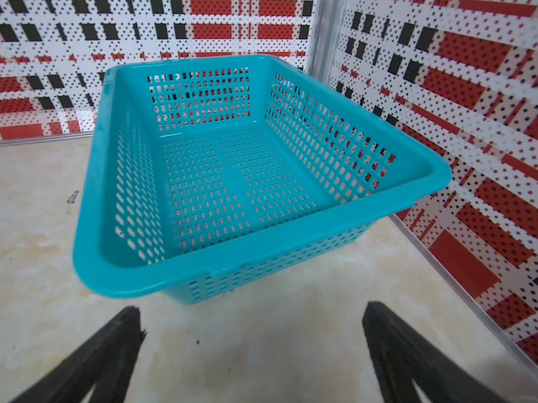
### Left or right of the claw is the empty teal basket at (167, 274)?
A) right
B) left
B)

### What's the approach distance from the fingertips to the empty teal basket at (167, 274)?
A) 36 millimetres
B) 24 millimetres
B)

